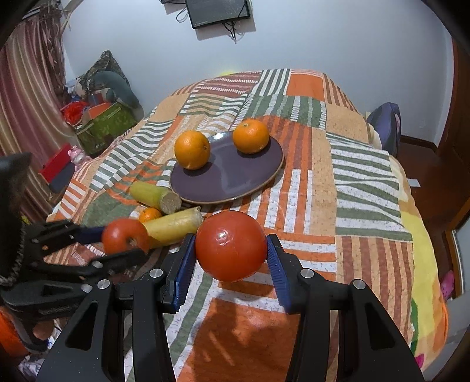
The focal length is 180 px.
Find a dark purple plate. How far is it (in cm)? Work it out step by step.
Location: (231, 175)
Endpoints: (170, 184), (281, 148)
Size in the image = √((281 - 170)² + (184 - 148)²) = 117 px
Real size ≈ 19.3 cm
Depth = focal length × real size / size in the image = 180 × 19.3 / 117 = 29.7 cm
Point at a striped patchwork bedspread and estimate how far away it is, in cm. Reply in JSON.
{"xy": [338, 206], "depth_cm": 19.9}
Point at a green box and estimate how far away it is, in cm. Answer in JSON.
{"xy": [97, 134], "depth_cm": 116.8}
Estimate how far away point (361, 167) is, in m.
0.242
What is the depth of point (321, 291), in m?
0.061
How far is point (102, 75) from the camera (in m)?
1.028
